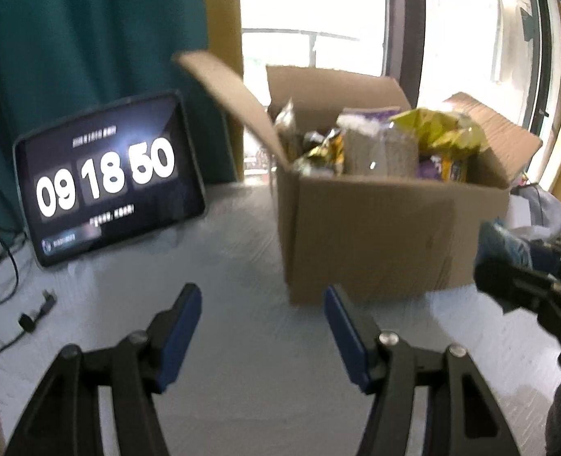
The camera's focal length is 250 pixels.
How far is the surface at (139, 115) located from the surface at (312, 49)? Roughly 174.9 centimeters.
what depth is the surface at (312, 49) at Roughly 148.5 centimeters.
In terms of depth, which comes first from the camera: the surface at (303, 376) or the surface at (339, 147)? The surface at (303, 376).
